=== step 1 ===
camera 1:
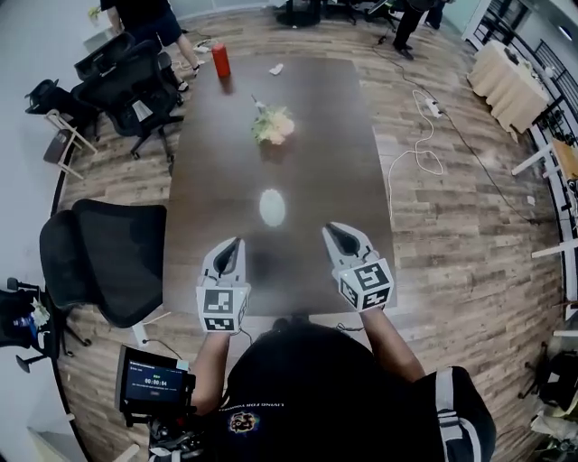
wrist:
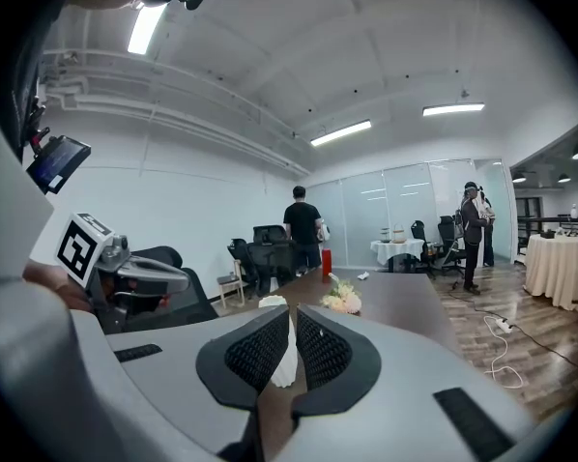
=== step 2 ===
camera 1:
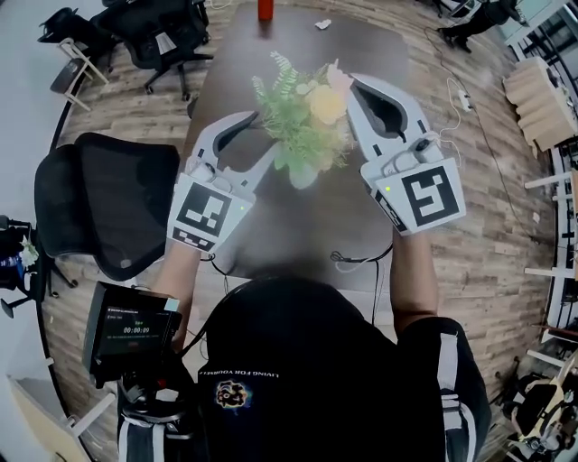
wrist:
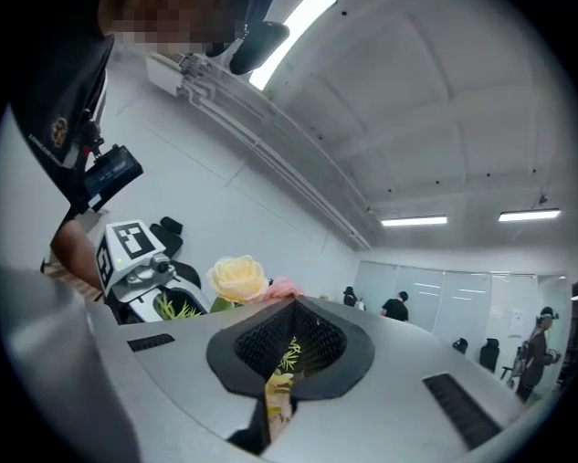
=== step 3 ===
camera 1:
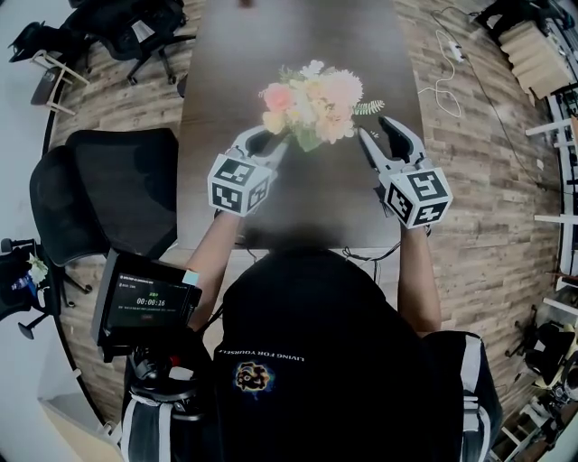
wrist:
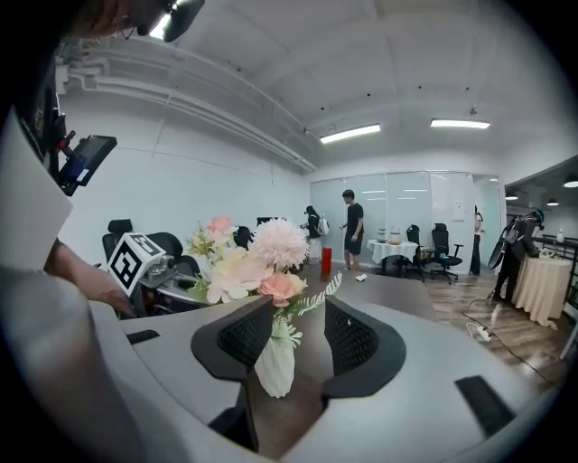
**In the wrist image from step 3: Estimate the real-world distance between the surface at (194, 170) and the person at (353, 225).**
3.04 m

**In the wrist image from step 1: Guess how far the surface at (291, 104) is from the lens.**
2.57 m

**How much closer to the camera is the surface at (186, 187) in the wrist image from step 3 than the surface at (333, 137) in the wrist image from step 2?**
0.49 m

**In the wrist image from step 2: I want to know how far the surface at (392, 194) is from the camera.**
2.65 m

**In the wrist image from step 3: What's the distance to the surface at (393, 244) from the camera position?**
2.15 m

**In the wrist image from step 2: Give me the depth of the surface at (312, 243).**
3.13 m

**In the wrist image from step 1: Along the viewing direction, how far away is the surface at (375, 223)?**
3.15 m

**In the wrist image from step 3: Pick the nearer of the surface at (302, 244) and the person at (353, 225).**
The surface at (302, 244)

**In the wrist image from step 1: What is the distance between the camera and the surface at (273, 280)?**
1.39 m

